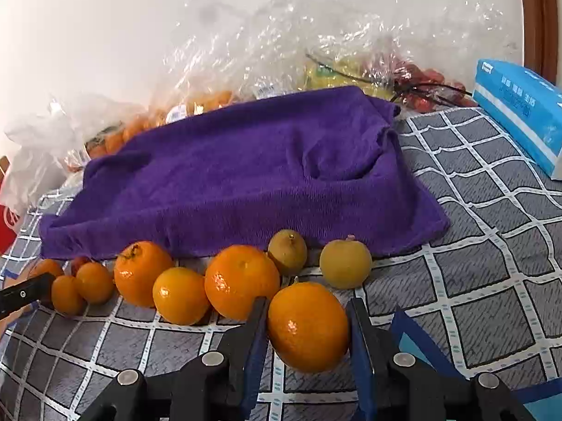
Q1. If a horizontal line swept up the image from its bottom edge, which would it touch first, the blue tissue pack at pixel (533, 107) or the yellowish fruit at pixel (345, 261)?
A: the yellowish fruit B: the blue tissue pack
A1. A

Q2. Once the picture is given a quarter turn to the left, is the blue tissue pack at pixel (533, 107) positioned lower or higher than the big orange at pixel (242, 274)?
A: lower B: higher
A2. B

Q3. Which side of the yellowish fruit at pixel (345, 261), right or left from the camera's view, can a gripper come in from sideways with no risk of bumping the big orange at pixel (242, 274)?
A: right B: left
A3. A

